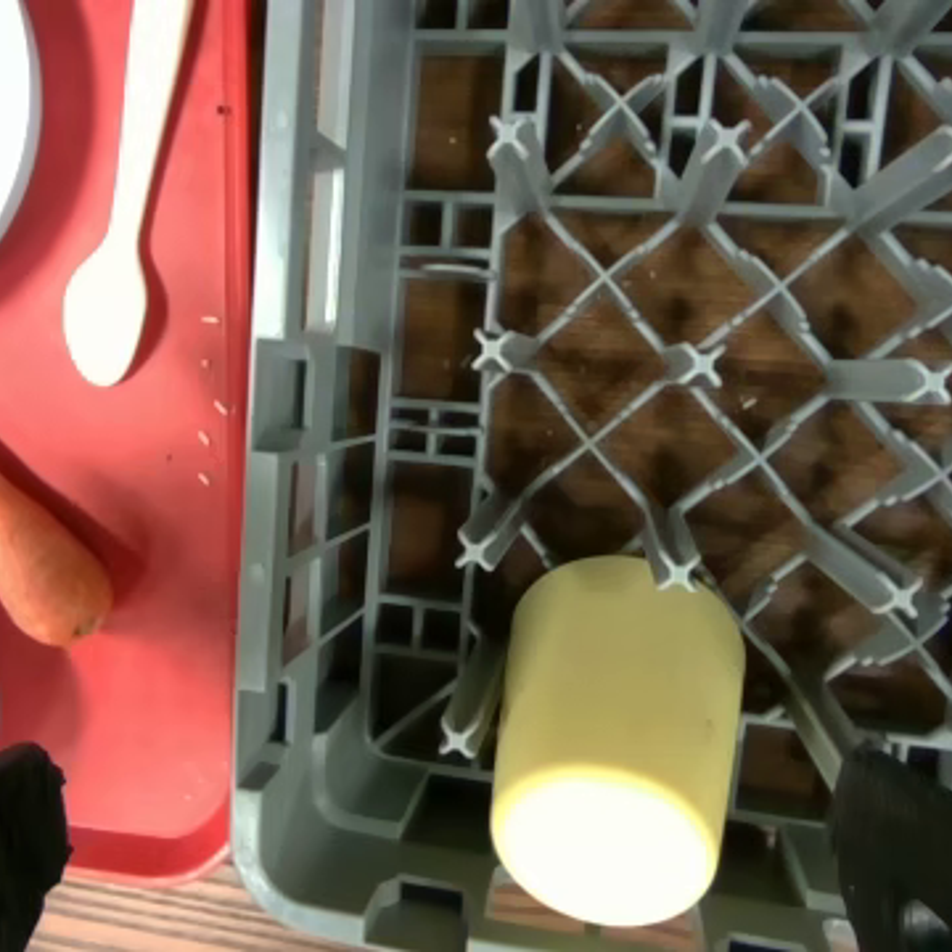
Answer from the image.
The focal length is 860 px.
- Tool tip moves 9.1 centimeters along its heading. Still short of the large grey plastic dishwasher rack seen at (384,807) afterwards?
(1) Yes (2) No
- 1
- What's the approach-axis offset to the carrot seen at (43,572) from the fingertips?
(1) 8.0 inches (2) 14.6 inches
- 1
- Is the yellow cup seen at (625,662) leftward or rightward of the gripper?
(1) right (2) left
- 1
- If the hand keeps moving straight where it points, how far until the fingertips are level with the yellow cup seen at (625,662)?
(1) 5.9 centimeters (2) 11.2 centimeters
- 2
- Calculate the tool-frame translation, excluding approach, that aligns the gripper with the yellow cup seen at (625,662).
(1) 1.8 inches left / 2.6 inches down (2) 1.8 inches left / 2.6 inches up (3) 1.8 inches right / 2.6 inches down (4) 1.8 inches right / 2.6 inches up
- 3
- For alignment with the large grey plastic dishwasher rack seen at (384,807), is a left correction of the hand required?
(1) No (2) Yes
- 2
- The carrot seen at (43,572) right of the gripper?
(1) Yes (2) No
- 2
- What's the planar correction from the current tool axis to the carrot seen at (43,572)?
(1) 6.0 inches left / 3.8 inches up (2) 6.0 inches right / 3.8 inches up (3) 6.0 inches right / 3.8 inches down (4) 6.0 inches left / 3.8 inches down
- 4
